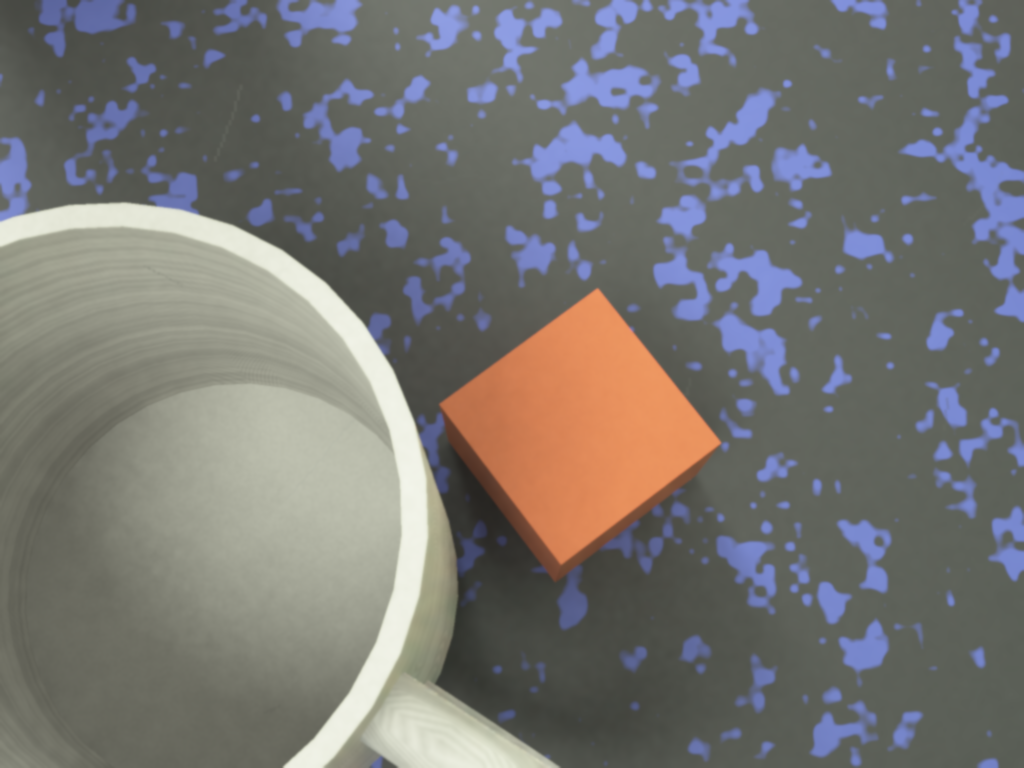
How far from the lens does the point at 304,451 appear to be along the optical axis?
259 millimetres

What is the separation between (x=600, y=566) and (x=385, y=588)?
3.9cm

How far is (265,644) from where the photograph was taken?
25.2 centimetres

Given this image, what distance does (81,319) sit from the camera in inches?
8.23

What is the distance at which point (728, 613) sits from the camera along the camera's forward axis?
257mm

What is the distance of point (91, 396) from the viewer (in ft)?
0.790

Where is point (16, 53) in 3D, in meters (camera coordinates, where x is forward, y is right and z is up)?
(0.281, -0.097, 0.065)

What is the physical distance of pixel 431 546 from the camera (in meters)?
0.177

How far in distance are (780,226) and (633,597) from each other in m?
0.076

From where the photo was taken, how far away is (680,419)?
23.1 cm

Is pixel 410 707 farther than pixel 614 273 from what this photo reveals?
No

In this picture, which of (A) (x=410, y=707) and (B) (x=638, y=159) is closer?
(A) (x=410, y=707)

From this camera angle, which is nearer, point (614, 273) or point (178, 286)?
point (178, 286)

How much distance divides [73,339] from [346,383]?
0.041 m

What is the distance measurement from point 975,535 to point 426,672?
10.6cm

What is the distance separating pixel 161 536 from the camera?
0.256m

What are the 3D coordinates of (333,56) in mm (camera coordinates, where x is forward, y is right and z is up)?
(281, -35, 64)
